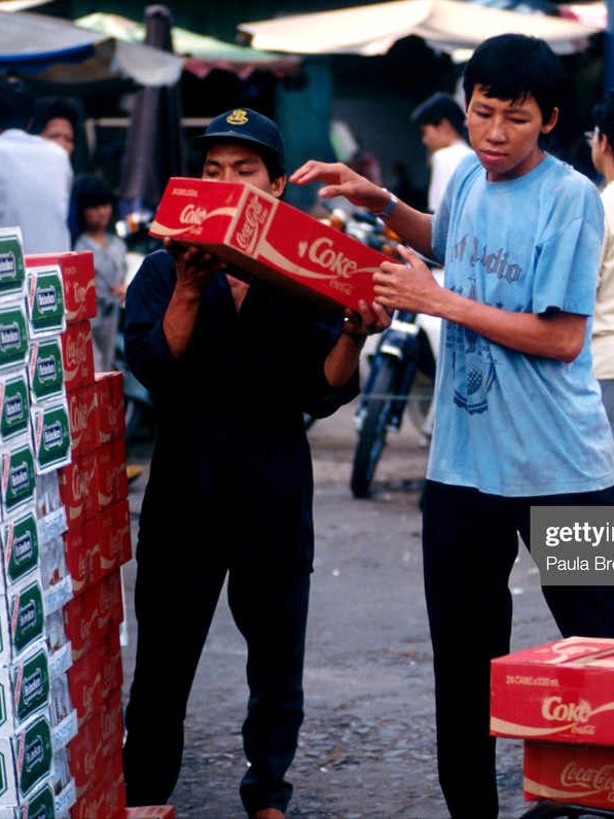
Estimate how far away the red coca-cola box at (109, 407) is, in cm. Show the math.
Edge pixels: (107, 372), (113, 440)
Physical size ~ 18.0 cm
Size in pixels = sqrt((113 - 107)**2 + (440 - 372)**2) = 68 px
Focal length ~ 1430 px
Depth = focal length * physical size / size in pixels = 1430 * 18.0 / 68 = 378.5 cm
